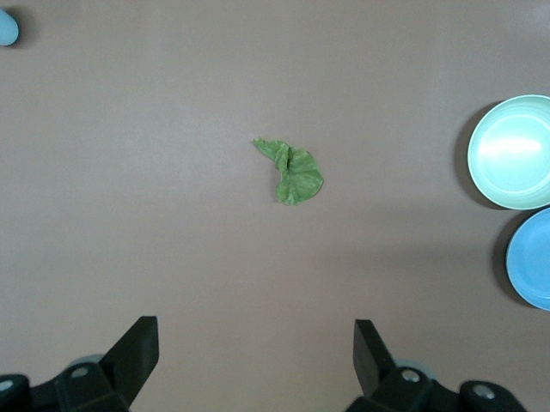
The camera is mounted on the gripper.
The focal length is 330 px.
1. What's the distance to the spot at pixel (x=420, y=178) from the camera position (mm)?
Approximately 617 millimeters.
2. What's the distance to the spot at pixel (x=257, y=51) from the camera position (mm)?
Approximately 610 millimeters.
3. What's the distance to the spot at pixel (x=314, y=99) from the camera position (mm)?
Approximately 613 millimeters.
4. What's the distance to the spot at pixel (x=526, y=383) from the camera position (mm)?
Approximately 644 millimeters.
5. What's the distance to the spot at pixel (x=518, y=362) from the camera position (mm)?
Approximately 641 millimeters.
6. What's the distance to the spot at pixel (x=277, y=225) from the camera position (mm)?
Approximately 641 millimeters.
